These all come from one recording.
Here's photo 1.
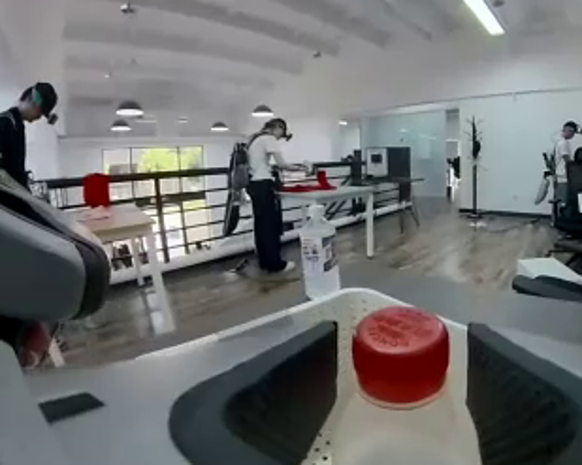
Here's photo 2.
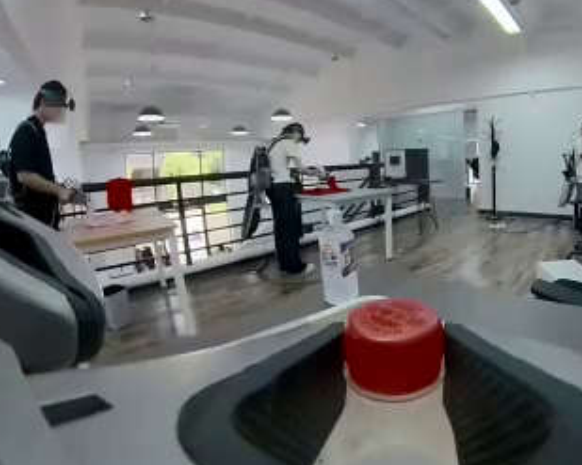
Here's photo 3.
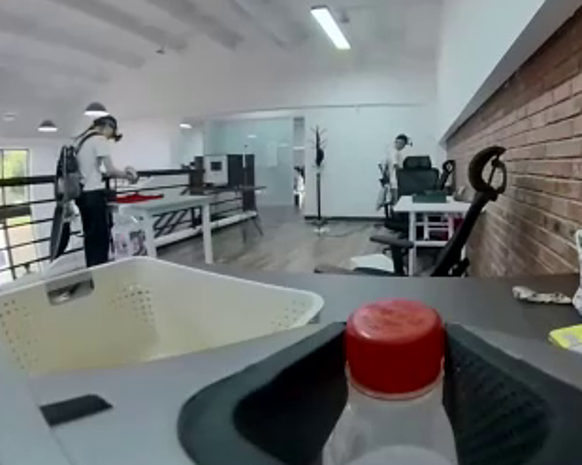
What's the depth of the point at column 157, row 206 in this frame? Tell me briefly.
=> Estimated at 2.45m.
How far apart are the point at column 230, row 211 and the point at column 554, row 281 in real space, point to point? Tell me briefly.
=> ~5.61m
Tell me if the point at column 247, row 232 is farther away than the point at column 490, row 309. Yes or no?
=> yes
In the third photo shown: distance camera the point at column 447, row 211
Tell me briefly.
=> Somewhere near 1.62m.
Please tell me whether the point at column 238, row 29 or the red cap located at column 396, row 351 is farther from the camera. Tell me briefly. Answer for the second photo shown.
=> I think the point at column 238, row 29.
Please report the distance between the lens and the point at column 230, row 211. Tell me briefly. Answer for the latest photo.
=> Roughly 5.76m.
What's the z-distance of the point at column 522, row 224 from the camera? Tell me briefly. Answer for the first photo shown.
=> Approximately 3.23m.
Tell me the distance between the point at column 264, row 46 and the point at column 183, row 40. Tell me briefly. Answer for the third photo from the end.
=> I get 1.56m.
